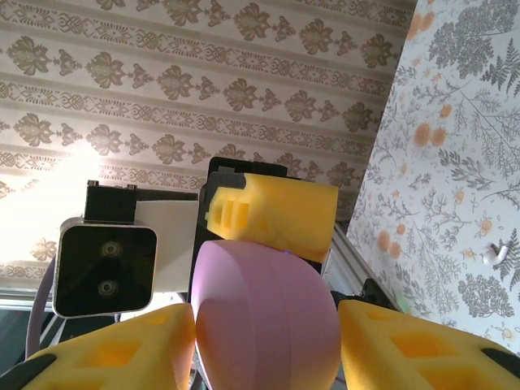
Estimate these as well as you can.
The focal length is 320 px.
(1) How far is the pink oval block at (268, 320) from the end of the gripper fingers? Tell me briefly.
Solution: The pink oval block at (268, 320) sits 2.3 cm from the gripper's fingertips.
